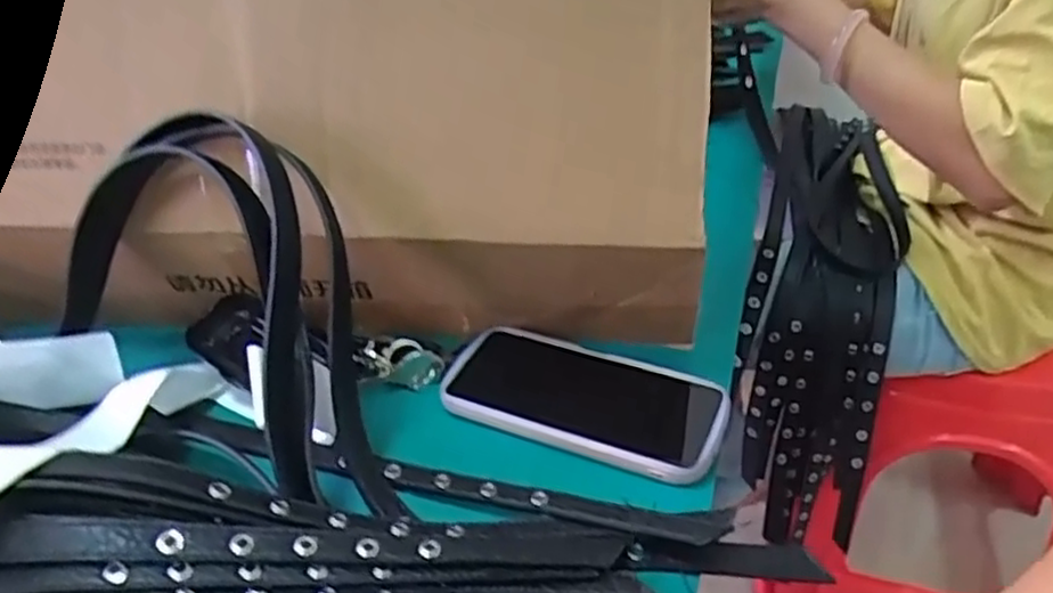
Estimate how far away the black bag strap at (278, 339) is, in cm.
46.0
